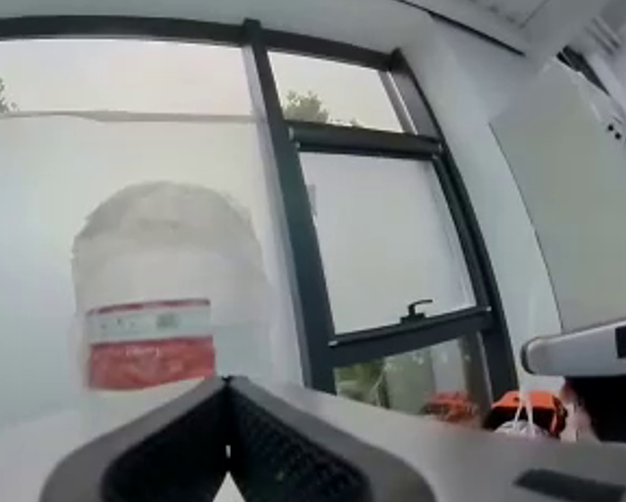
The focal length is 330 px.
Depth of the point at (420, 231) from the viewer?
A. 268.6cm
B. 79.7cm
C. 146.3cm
C
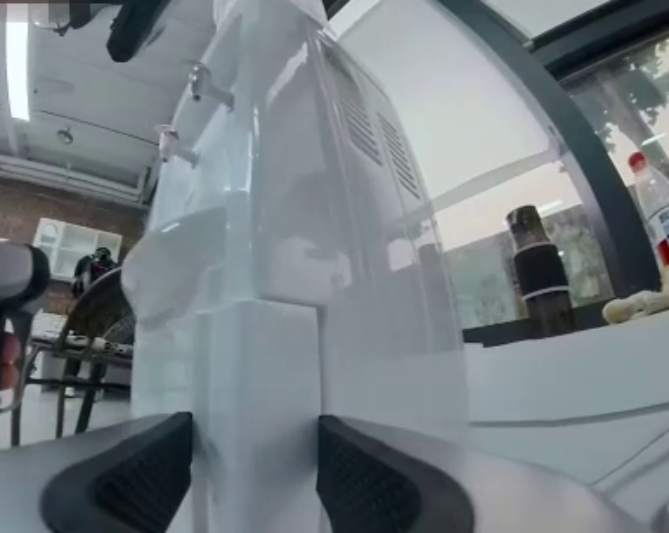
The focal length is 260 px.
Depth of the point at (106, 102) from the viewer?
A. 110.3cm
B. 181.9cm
B
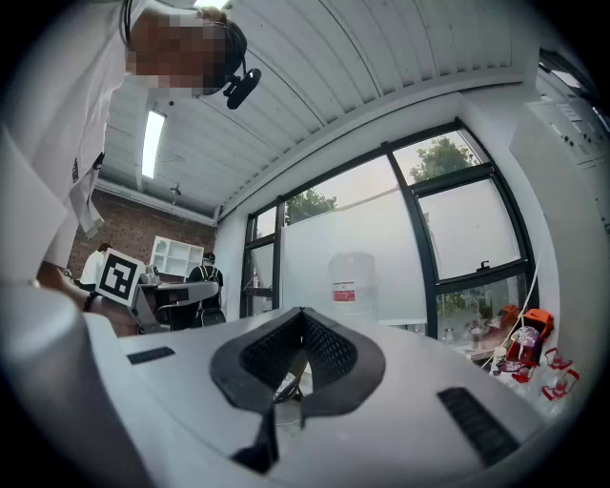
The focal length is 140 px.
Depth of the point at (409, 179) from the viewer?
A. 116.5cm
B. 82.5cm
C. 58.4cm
A
